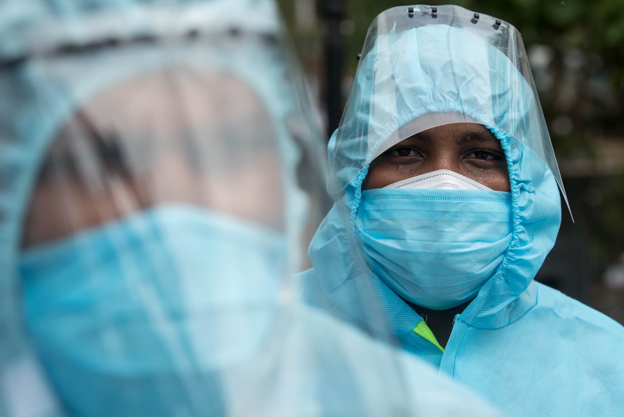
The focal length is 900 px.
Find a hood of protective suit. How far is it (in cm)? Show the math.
Pixel: (413, 104)
Edges: (408, 331), (438, 24)
Size in the image = sqrt((438 - 408)^2 + (331 - 24)^2) = 308 px
Actual size ≈ 32.0 cm
Distance = focal length * actual size / size in the image = 900 * 32.0 / 308 = 93.5 cm
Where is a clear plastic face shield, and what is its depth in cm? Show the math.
Pixel: (438, 85)
Edges: (346, 104), (528, 68)
Size in the image = sqrt((528 - 346)^2 + (104 - 68)^2) = 186 px
Actual size ≈ 19.5 cm
Distance = focal length * actual size / size in the image = 900 * 19.5 / 186 = 94.4 cm
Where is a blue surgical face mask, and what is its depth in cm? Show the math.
Pixel: (434, 240)
Edges: (359, 239), (509, 243)
Size in the image = sqrt((509 - 359)^2 + (243 - 239)^2) = 150 px
Actual size ≈ 14.9 cm
Distance = focal length * actual size / size in the image = 900 * 14.9 / 150 = 89.4 cm
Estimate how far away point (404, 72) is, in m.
0.943
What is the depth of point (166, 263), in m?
0.612
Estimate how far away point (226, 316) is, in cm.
61.3
